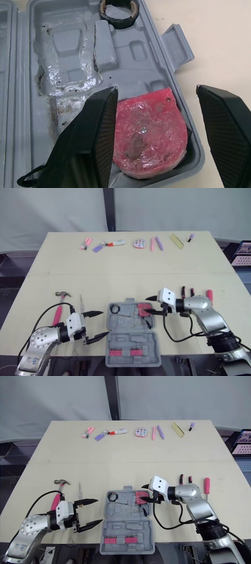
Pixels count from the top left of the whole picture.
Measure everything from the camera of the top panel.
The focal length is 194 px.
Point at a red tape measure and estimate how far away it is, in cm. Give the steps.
Position in the image: (147, 135)
Edges: (136, 97), (158, 174)
Size in the image = √((158 - 136)² + (174 - 97)²) = 80 px
Real size ≈ 5.7 cm
Depth = focal length · real size / size in the image = 194 · 5.7 / 80 = 13.8 cm
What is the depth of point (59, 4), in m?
0.211
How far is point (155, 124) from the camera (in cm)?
14.5
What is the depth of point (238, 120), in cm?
6.5
